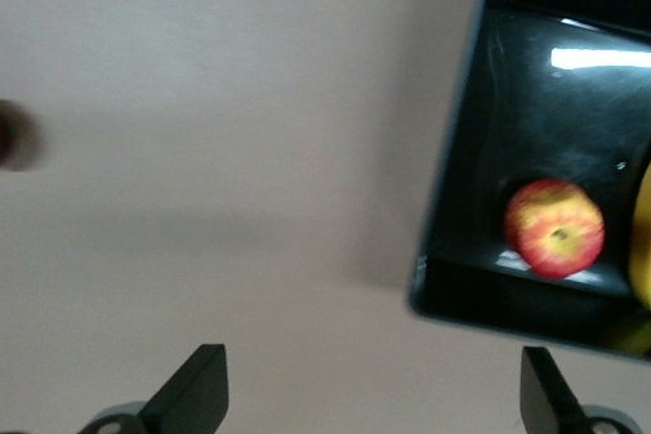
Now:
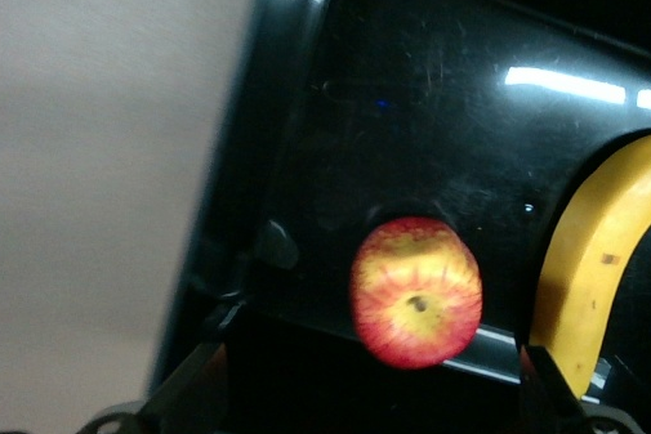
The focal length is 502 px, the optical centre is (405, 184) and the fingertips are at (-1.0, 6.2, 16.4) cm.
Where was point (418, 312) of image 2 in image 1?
[561, 240]
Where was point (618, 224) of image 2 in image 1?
out of view
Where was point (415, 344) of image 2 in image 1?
[561, 261]
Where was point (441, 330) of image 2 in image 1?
[577, 251]
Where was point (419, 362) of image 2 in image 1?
[564, 272]
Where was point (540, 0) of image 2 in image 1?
[624, 20]
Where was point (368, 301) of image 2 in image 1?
[527, 236]
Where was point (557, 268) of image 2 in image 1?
[648, 205]
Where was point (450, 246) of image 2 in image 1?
[578, 194]
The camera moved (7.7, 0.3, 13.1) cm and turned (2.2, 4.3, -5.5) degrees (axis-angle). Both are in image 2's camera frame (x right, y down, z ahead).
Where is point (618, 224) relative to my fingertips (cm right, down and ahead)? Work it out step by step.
Same point in image 1: out of view, so can't triangulate
Depth ≈ 26.4 cm
Right of the camera = (x − centre x) × depth / focal length = (618 − 405) × 26.4 / 502 = 11.2 cm
Down from the camera = (y − centre y) × depth / focal length = (224 − 184) × 26.4 / 502 = 2.1 cm
From the fingertips = (right, down, depth) − fingertips = (11.2, 2.1, 26.4) − (-1.0, 6.2, 16.4) = (12.2, -4.1, 10.0) cm
Would the fingertips close on that exact spot? no
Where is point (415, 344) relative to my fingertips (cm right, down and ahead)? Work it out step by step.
Same point in image 1: (561, 261)
Lens distortion: small
Without the rotation = (561, 261) rotated by (-2.2, -4.3, 5.5) degrees = (513, 292)
Disparity in x = 513 − 415 = 98 px
Pixels from centre = 513 − 405 = 108 px
Depth = (focal length × move right − pixels from centre × move ahead) / disparity = (502 × 7.7 − 108 × 13.1) / 98 = (3865.4 − 1414.8) / 98 = 2450.6 / 98 = 25.0 cm
Right of the camera = (x − centre x) × depth / focal length = (415 − 405) × 25.0 / 502 = 0.5 cm
Down from the camera = (y − centre y) × depth / focal length = (344 − 184) × 25.0 / 502 = 8.0 cm
From the fingertips = (right, down, depth) − fingertips = (0.5, 8.0, 25.0) − (-1.0, 6.2, 16.4) = (1.5, 1.8, 8.6) cm
Would the fingertips close on that exact spot? no
